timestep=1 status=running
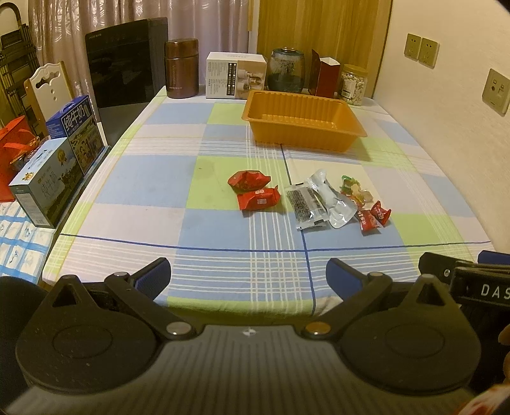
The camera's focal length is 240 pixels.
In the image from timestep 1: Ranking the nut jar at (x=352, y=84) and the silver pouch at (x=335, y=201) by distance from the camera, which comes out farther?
nut jar
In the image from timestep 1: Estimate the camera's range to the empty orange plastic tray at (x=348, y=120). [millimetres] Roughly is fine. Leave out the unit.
544
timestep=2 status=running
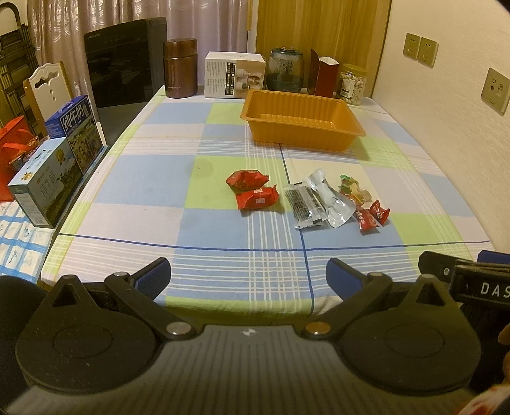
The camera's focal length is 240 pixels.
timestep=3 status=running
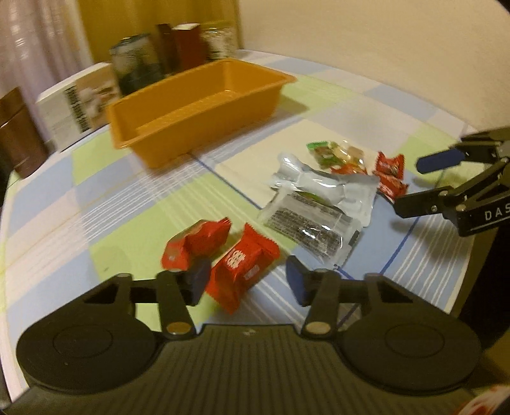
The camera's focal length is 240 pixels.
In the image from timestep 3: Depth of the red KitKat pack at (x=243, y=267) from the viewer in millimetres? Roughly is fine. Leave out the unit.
171
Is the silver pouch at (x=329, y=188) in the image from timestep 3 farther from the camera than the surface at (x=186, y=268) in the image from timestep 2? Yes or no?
No.
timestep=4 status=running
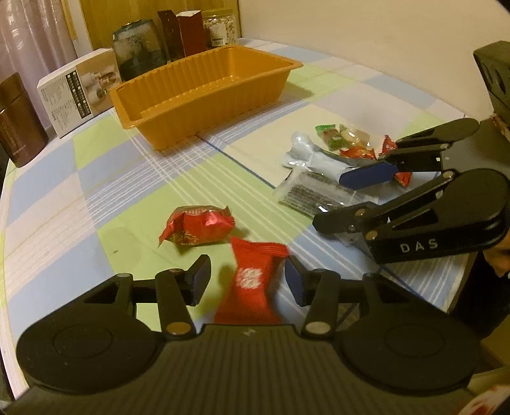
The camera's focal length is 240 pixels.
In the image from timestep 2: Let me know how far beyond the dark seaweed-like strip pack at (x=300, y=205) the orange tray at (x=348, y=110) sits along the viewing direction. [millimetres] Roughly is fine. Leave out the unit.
195
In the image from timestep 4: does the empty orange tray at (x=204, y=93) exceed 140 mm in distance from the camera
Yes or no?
Yes.
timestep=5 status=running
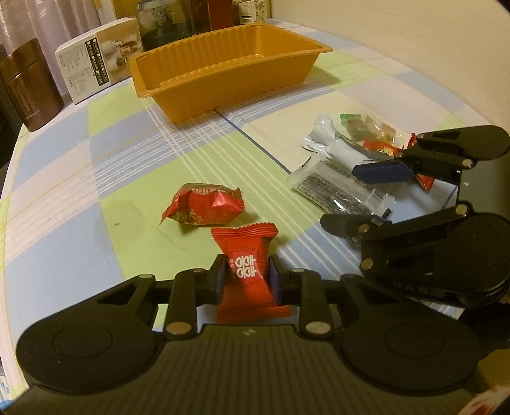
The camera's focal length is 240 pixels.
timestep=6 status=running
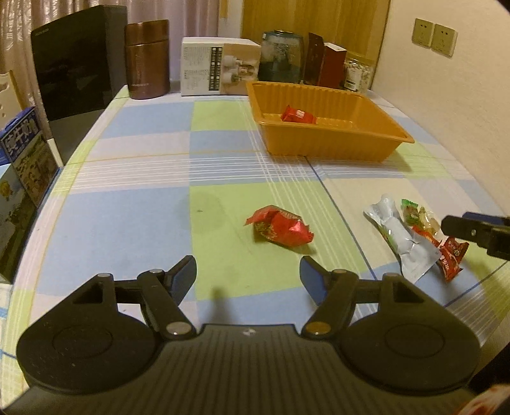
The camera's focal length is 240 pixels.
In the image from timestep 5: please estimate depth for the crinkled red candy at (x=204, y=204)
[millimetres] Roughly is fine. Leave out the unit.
178
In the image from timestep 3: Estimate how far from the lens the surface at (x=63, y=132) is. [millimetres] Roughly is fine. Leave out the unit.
383
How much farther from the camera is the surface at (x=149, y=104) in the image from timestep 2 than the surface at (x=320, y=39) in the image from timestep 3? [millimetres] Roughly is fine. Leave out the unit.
152
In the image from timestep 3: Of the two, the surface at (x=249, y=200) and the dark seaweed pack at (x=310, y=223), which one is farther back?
surface at (x=249, y=200)
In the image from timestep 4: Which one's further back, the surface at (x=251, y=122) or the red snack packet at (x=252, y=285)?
surface at (x=251, y=122)
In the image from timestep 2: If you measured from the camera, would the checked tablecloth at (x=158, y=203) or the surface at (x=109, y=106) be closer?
checked tablecloth at (x=158, y=203)
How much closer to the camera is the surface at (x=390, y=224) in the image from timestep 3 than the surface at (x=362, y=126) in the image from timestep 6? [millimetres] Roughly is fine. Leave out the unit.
244
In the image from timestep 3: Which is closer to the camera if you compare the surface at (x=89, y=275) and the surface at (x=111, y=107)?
surface at (x=89, y=275)
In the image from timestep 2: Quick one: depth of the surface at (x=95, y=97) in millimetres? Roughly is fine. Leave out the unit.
853
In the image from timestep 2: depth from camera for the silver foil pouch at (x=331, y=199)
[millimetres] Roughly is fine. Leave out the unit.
370
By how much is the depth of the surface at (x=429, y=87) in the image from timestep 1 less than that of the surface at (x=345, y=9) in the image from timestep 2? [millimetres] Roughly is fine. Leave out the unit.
88
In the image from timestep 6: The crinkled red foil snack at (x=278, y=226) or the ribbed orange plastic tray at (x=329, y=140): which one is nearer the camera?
crinkled red foil snack
